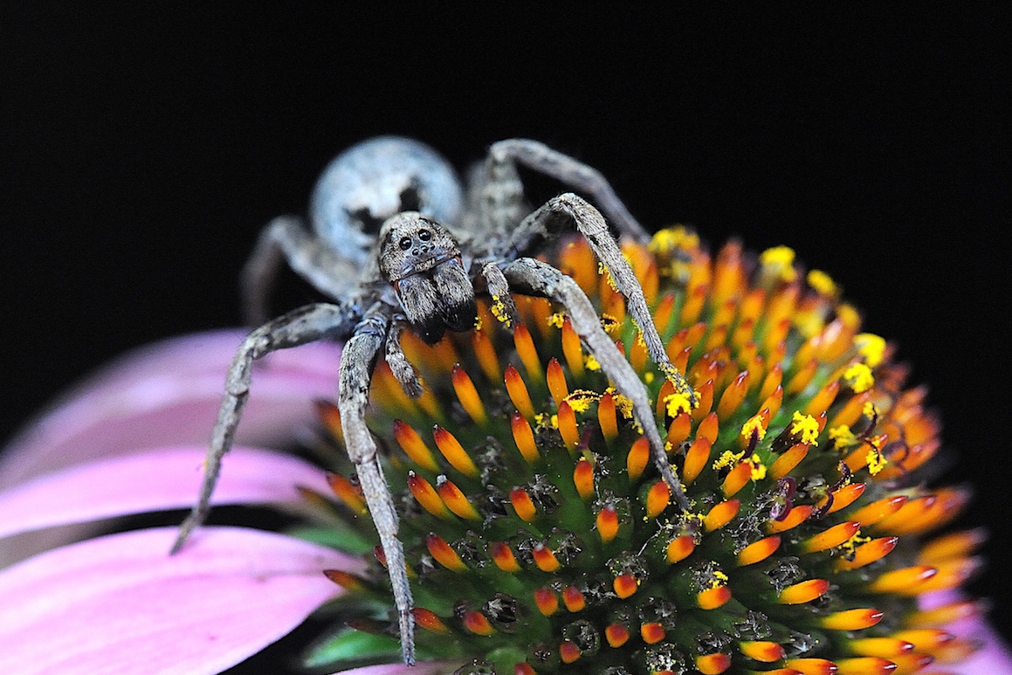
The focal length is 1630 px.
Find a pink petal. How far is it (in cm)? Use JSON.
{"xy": [164, 408], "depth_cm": 10.0}
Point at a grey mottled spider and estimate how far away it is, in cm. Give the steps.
Pixel: (430, 292)
Opposite edges: (173, 548), (613, 192)
Span in the image = √((613 − 173)² + (548 − 192)²) = 566 px
Physical span ≈ 2.8 cm
Distance from the camera = focal length × physical span / span in the image = 1630 × 2.8 / 566 = 8.1 cm
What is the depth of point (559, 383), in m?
0.077
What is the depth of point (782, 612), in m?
0.076
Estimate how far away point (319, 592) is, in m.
0.079
